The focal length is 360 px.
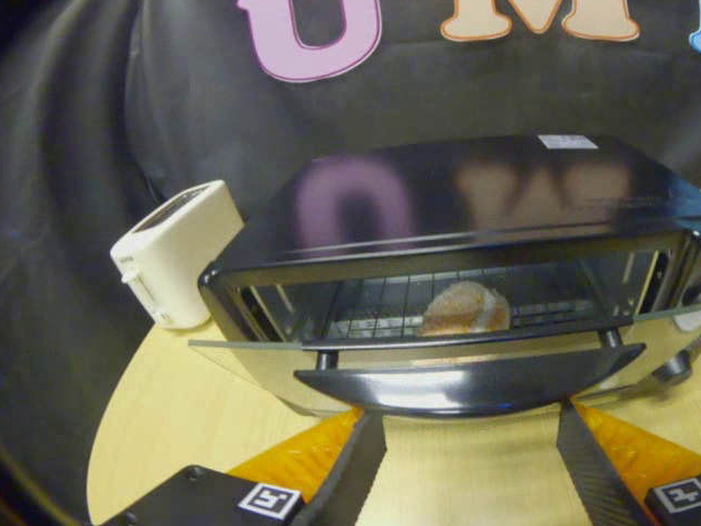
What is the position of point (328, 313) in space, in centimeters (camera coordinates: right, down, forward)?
(-2.0, 4.8, 30.5)

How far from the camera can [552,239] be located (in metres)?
0.138

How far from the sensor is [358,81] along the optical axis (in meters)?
0.548

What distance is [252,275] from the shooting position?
0.181m

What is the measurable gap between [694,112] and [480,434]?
0.718 meters

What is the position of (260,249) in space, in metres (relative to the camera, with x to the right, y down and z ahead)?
(-0.050, -0.008, 0.193)

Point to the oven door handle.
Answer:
[470,388]

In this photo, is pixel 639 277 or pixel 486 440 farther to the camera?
pixel 486 440

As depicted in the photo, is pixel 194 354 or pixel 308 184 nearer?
pixel 308 184

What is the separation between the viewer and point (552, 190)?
17.7cm

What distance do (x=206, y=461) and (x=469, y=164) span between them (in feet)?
1.242

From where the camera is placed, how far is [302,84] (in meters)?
0.576

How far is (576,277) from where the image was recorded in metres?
0.281

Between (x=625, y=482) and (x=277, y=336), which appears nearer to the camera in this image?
(x=625, y=482)

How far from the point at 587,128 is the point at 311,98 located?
490 mm

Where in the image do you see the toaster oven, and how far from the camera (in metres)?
(481, 226), 0.161 metres

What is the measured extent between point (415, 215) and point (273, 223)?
0.088 metres

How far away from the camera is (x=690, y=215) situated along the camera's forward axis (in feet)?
0.406

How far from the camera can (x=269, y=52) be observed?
0.550 m
